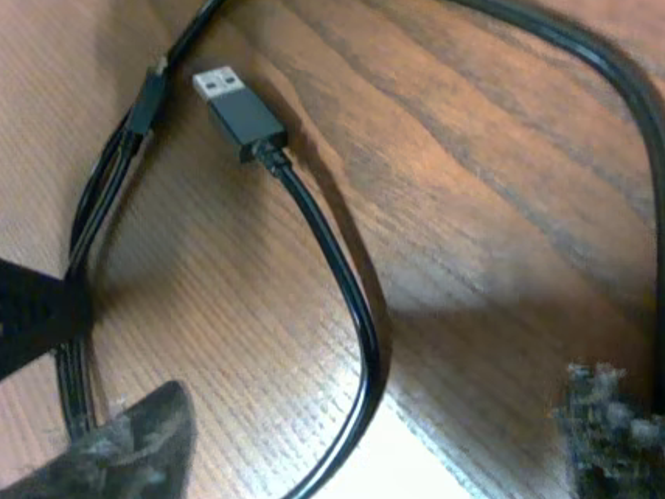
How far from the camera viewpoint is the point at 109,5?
202mm

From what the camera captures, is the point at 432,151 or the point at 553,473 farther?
the point at 432,151

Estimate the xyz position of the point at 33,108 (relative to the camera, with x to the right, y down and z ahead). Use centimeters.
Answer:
(-13.3, -6.3, 23.2)

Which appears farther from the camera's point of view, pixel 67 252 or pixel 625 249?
pixel 67 252

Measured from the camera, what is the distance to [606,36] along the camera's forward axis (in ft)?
0.313

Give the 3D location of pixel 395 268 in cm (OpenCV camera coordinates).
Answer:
(1.5, 0.4, 11.9)

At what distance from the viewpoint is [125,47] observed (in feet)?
0.634

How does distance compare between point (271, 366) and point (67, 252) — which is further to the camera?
point (67, 252)

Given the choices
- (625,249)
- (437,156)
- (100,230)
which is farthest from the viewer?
(100,230)

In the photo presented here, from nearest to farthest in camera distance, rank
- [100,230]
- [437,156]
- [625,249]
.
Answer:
[625,249]
[437,156]
[100,230]

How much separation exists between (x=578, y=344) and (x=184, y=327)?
116 mm

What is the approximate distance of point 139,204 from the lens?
18.1cm

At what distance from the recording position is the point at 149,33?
0.185 metres

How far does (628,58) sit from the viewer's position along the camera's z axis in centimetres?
9.3

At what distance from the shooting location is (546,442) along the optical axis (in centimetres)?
9.7

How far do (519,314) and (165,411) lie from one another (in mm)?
71

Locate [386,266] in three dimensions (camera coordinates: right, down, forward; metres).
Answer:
(0.013, 0.004, 0.121)

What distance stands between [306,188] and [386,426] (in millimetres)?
62

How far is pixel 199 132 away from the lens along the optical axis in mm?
164

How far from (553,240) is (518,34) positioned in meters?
0.045

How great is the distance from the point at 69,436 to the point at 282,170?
0.140 metres

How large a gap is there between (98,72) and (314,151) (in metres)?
0.118

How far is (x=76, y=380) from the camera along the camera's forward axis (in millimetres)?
194
